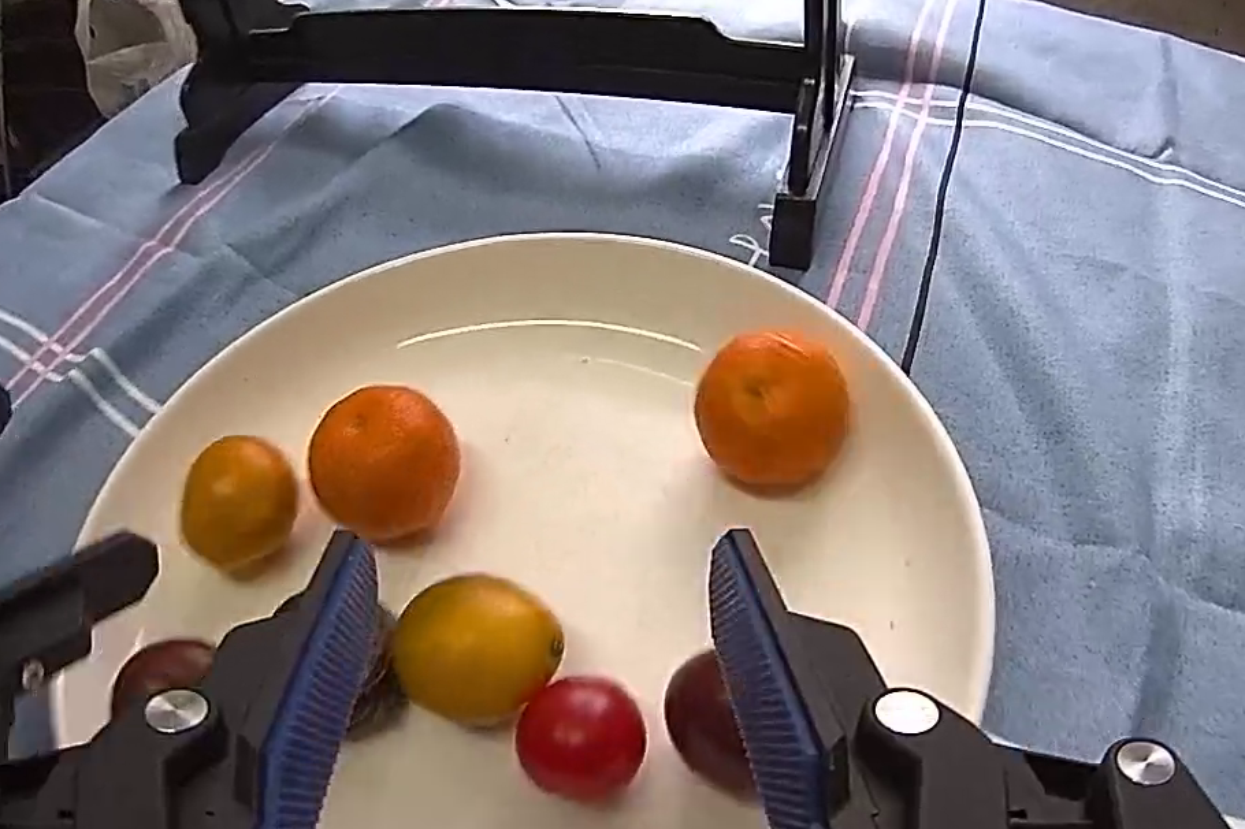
Question: Suppose the robot spins its wrist half a turn around the camera's viewing axis. Would the red tomato located at 582,736 then appear left or right of the small orange located at 772,402?
Answer: right

Question: To carry something from the red tomato located at 582,736 over to the small orange located at 772,402, which direction in the camera image does the arm travel, left or right?
Answer: right

Question: If the photo is trimmed a little at a time from the bottom, which of the small orange located at 772,402 or the red tomato located at 582,736 gets cut off first?
Answer: the red tomato

